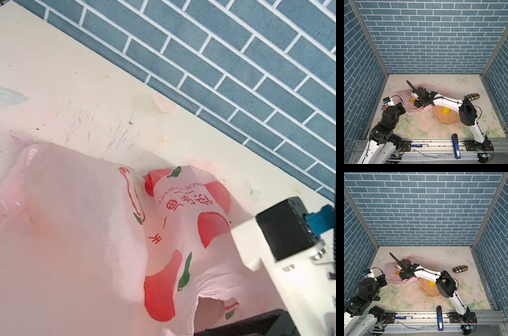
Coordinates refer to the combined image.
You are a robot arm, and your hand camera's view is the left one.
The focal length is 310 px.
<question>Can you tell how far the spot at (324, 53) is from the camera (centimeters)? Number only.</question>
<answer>55.2</answer>
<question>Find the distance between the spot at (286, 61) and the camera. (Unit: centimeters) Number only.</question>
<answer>57.3</answer>
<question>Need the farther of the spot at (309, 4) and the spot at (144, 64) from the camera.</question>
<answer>spot at (144, 64)</answer>
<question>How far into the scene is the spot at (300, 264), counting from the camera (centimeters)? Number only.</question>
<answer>17.2</answer>
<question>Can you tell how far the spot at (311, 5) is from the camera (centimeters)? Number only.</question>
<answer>51.2</answer>
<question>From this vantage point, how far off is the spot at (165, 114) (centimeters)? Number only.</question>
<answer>59.6</answer>
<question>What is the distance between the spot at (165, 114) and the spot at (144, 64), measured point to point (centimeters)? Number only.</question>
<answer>10.8</answer>
